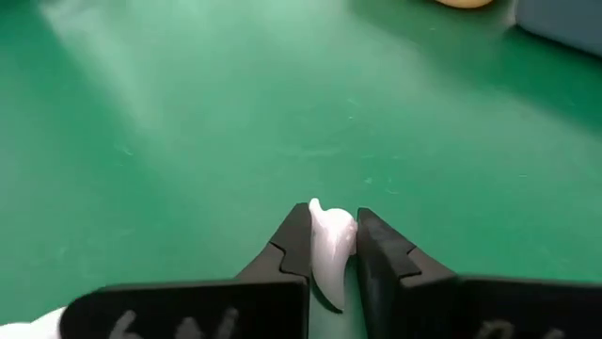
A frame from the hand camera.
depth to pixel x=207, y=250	10 cm.
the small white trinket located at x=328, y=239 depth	9 cm.
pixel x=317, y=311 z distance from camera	9 cm.
